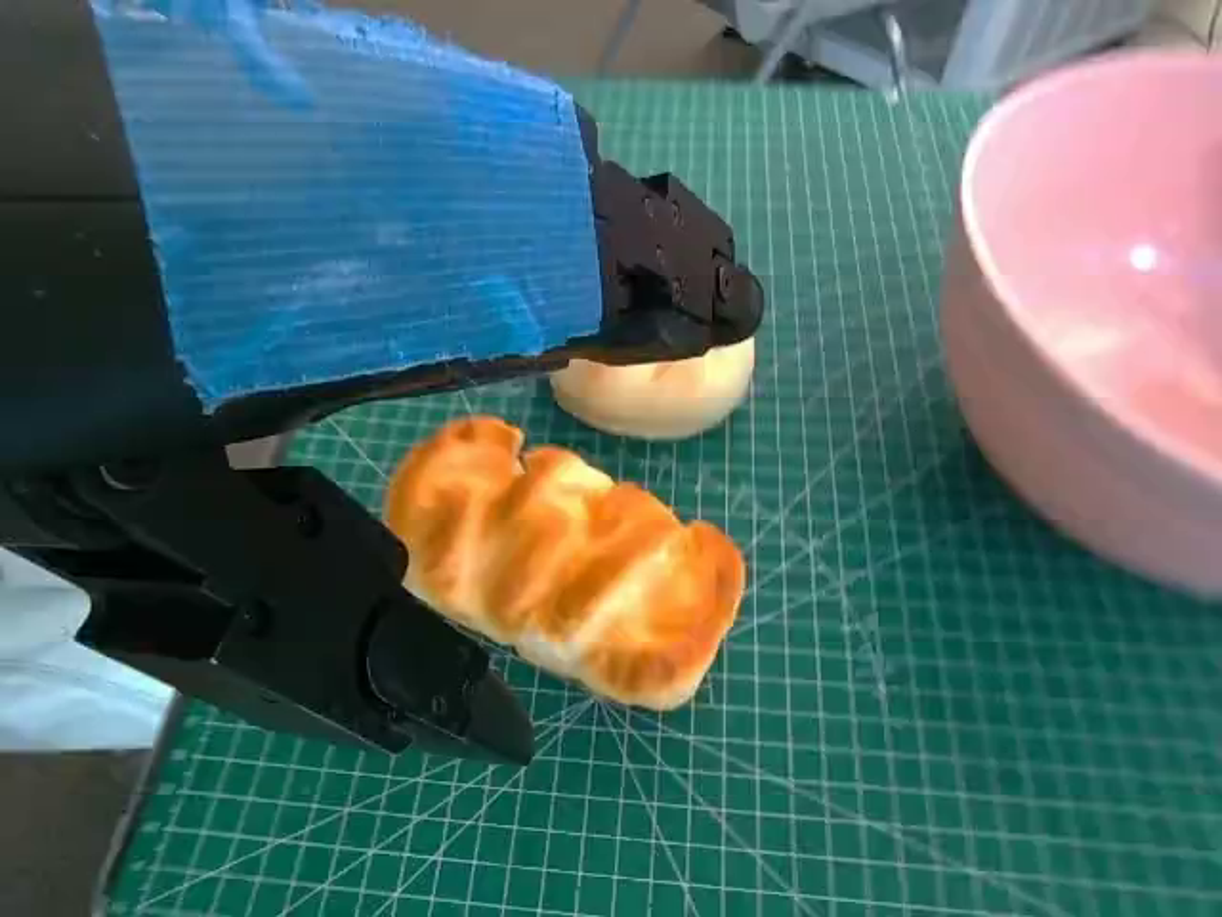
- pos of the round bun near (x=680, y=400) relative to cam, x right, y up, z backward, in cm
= (2.5, 2.1, -25.5)
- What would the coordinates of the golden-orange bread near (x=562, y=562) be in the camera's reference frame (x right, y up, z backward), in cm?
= (-1.2, -2.7, -20.1)
